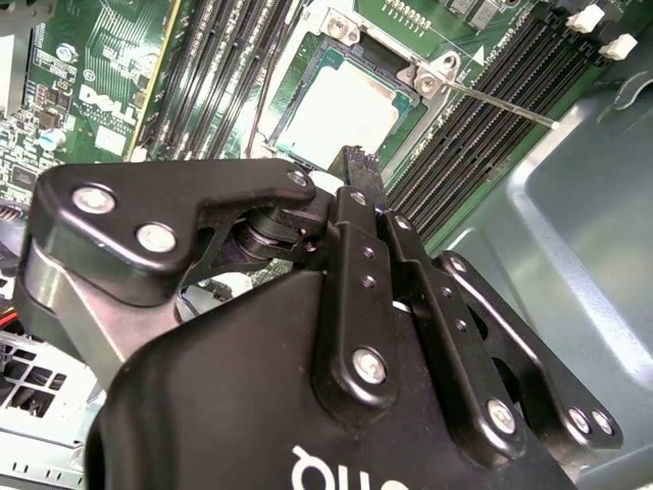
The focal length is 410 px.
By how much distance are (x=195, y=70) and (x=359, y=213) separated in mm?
114

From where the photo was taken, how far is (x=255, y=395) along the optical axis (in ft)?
0.199

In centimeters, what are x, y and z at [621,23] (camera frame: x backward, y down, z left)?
(-17.3, -9.5, -12.9)

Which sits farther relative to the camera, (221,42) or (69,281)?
(221,42)

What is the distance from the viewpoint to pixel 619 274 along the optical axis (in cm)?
14.7

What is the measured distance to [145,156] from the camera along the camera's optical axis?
0.637 ft

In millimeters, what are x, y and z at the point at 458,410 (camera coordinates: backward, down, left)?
(-73, 30, -24)

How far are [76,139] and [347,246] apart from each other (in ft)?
0.591

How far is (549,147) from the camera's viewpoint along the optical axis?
203 mm

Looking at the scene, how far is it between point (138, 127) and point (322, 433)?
153mm

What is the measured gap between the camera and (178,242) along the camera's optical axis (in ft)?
0.245

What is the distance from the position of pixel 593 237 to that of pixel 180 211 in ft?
0.527

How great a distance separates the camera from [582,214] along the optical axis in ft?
0.563

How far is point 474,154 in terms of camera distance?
20.8cm

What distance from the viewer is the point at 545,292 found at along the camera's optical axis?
0.167 meters

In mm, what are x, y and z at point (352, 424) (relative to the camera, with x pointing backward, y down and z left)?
(-64, 29, -5)

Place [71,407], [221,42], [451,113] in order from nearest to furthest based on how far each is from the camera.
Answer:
[221,42], [451,113], [71,407]

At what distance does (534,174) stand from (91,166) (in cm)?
20.1

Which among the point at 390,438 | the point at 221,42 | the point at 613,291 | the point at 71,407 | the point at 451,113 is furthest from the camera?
the point at 71,407

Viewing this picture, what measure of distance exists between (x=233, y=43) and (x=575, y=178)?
165 mm

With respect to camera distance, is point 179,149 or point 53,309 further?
point 179,149

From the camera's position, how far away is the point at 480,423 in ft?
0.226
